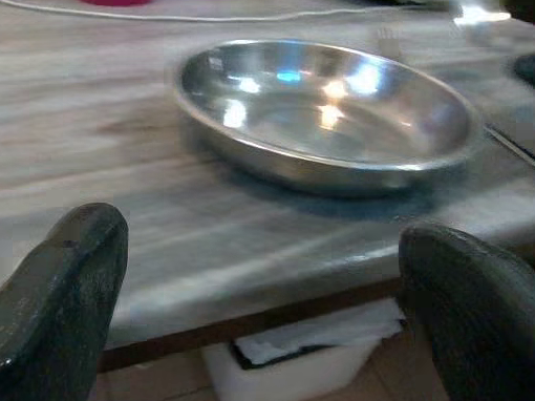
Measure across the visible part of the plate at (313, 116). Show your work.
Physical span ≈ 13.7 cm
Endpoints: (174, 88), (473, 150)
Apparent span = √((473 - 174)² + (150 - 88)²) = 305 px
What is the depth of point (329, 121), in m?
0.250
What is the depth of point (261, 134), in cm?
23.1
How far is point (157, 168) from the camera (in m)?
0.197
